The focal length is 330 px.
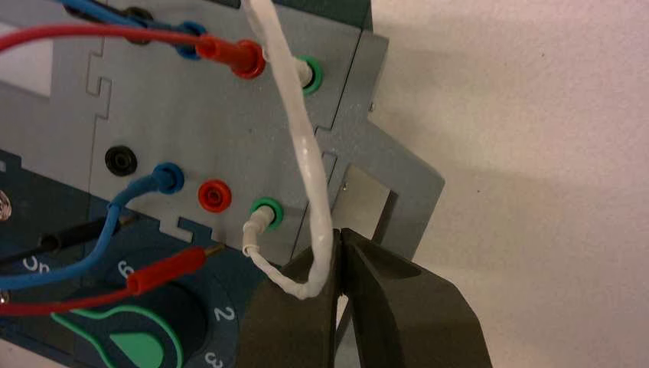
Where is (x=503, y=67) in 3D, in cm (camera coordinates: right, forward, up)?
(10.4, 18.3, 6.7)

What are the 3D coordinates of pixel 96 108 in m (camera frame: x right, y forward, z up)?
(-0.095, 0.137, 0.033)

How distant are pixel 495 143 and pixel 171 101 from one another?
176 millimetres

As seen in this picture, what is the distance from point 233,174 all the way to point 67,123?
7.9cm

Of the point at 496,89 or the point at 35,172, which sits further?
the point at 496,89

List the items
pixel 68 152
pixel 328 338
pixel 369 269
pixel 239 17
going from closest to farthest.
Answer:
pixel 328 338
pixel 369 269
pixel 239 17
pixel 68 152

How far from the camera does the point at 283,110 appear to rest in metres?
0.123

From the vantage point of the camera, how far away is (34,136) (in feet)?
0.480

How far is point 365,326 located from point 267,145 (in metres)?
0.074

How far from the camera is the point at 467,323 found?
7.0 cm

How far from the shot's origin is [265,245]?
139mm

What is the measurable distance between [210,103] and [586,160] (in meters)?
0.206

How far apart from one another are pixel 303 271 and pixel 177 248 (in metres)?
0.081

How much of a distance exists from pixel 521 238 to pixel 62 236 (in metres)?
0.233

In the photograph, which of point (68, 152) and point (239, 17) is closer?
point (239, 17)

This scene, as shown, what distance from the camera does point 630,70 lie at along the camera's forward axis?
17.3 cm

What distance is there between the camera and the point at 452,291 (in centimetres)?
7.8

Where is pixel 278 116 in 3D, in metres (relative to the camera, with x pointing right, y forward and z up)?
(-0.015, 0.124, 0.026)

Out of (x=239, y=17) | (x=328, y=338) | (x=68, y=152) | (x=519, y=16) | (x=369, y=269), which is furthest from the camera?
(x=519, y=16)

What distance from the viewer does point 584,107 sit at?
0.180 metres

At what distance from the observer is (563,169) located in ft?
0.621

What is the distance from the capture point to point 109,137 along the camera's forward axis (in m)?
0.139

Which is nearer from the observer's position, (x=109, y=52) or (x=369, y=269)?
(x=369, y=269)
